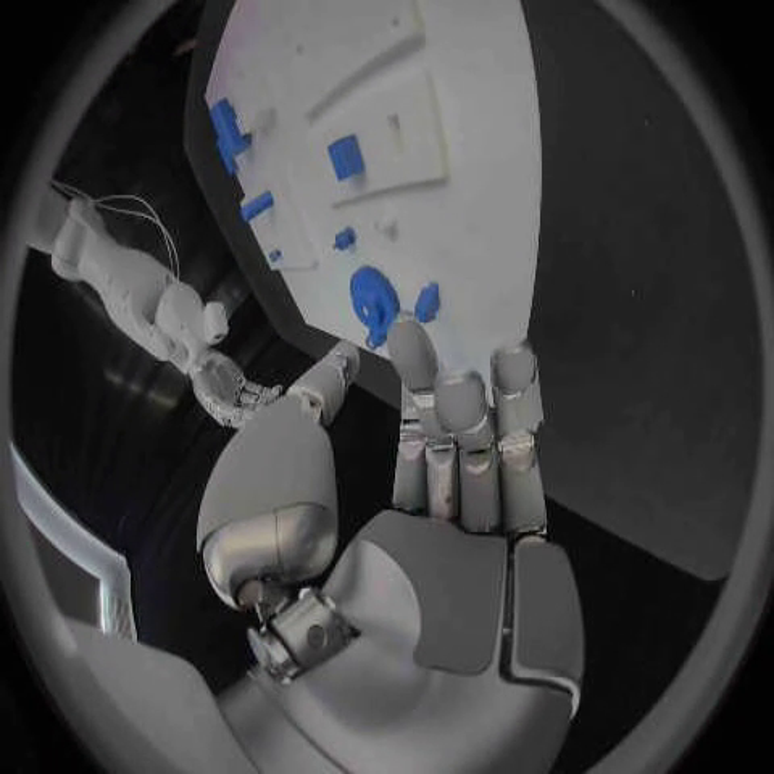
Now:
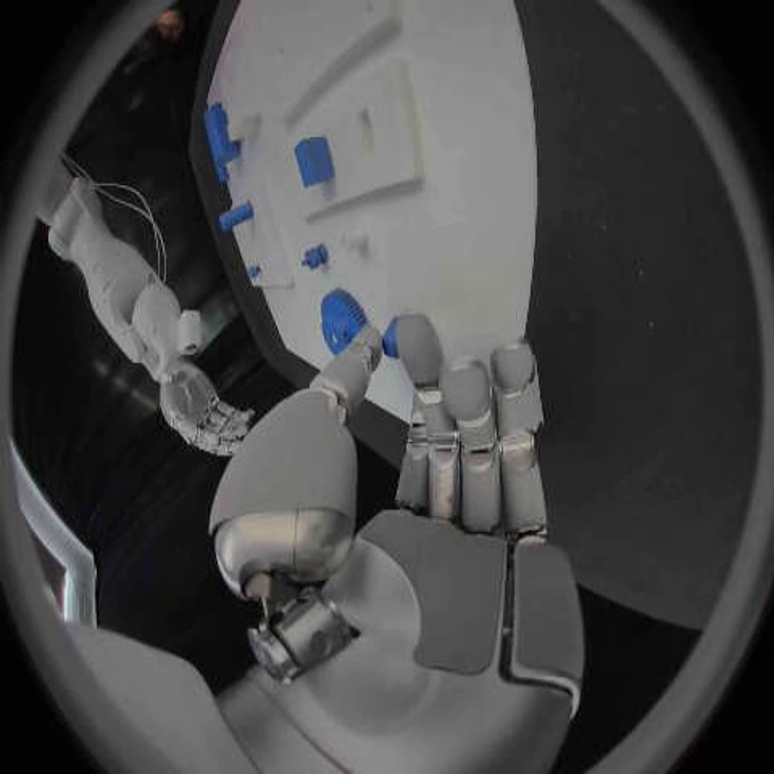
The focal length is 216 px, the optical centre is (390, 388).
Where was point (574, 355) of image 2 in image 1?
[575, 318]
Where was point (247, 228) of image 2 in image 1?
[267, 217]
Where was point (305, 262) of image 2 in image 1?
[332, 244]
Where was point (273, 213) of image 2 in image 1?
[294, 201]
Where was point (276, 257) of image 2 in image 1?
[298, 241]
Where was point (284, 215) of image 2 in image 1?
[307, 202]
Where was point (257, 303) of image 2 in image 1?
[275, 285]
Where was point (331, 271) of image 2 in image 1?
[359, 251]
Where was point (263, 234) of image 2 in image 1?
[283, 221]
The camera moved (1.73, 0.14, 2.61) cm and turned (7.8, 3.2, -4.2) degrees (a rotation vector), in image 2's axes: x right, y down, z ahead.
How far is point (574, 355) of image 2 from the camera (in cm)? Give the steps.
In image 1: (575, 318)
Lens distortion: too large to triangulate
Estimated depth ≈ 8.3 cm
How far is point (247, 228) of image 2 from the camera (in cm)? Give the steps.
In image 1: (267, 217)
Lens distortion: too large to triangulate
Estimated depth ≈ 20.8 cm
